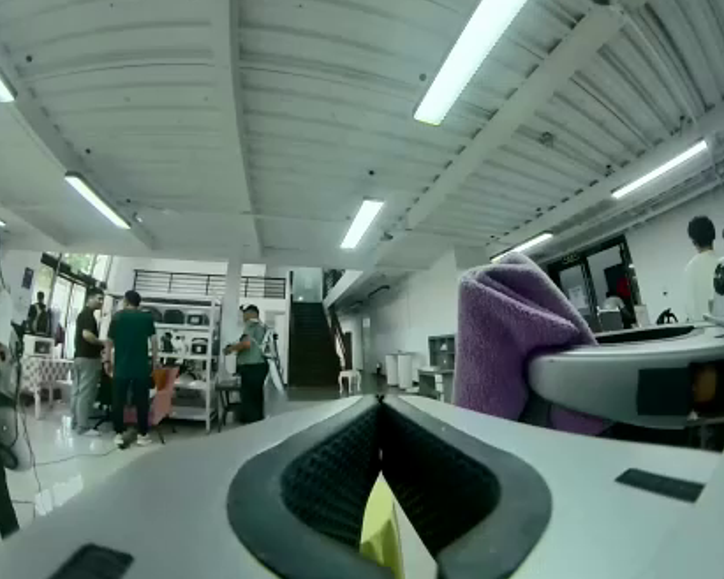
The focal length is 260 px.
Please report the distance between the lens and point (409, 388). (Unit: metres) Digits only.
5.858
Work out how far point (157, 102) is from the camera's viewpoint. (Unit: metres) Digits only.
1.706
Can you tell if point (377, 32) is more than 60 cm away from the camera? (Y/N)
Y
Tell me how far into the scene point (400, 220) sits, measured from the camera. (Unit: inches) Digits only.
164.3
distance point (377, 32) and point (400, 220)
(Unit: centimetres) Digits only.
292.9
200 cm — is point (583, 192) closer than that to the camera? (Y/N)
N
